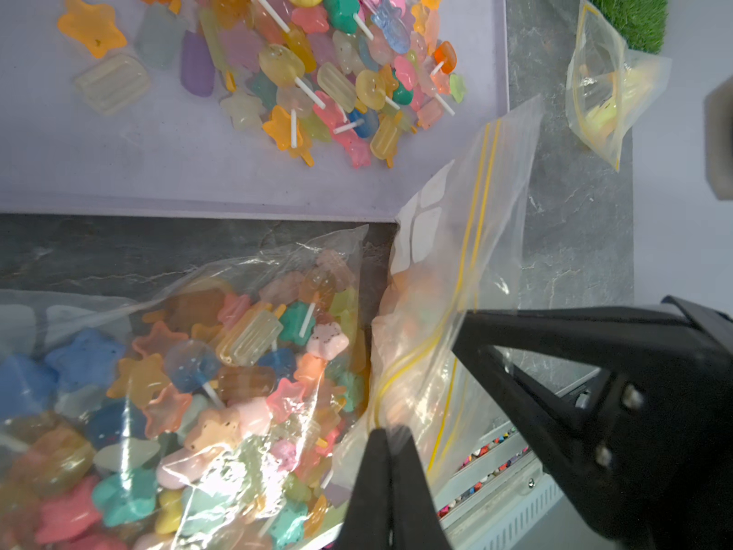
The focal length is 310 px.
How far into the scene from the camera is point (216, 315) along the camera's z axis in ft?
0.504

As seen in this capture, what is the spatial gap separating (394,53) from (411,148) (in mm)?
59

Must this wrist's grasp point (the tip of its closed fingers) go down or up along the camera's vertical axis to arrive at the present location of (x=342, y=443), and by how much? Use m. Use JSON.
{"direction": "down", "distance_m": 0.042}

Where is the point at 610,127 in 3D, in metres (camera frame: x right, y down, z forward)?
(0.277, -0.156, 0.334)

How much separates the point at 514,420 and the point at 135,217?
0.181m

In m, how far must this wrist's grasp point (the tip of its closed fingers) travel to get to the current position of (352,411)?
0.096

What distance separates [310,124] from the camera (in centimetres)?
18.0

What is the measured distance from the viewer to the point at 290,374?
0.164 m

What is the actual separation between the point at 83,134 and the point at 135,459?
131mm

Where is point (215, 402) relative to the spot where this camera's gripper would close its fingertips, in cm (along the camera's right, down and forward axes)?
(-7.4, 0.5, 5.1)

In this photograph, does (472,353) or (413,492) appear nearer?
(413,492)

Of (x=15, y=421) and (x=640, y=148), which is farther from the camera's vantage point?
(x=640, y=148)

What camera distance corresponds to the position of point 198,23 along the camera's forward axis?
0.154m

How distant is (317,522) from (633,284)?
618 millimetres

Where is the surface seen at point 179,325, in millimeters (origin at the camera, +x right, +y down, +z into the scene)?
(-84, 21, 145)

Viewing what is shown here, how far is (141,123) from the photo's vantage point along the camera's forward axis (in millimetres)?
147

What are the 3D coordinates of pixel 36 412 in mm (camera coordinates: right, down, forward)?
(-124, 49, 124)

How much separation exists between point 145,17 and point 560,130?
41.1 centimetres

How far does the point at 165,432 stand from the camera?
13.8 centimetres

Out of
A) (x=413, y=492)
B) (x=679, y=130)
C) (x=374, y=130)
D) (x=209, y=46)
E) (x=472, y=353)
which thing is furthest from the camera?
(x=679, y=130)

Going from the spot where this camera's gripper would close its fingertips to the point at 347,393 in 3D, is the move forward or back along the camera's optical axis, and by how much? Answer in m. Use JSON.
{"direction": "forward", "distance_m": 0.091}

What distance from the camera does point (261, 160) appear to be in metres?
0.176

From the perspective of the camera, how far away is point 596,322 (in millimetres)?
92

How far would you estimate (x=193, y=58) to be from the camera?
155mm

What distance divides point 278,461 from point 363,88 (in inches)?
8.07

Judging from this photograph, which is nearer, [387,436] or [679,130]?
[387,436]

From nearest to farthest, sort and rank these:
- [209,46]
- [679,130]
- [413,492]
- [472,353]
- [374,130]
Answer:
[413,492], [472,353], [209,46], [374,130], [679,130]
